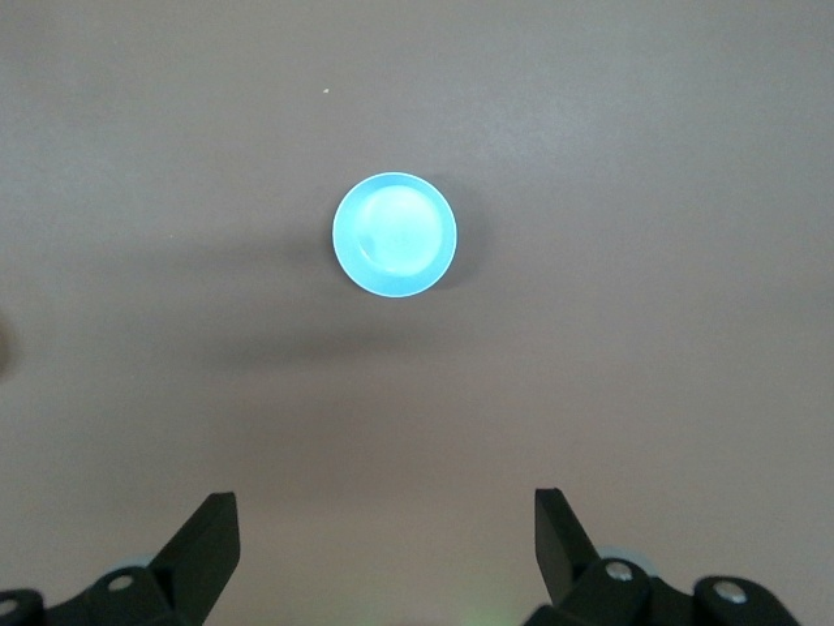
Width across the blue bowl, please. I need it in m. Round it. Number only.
0.12
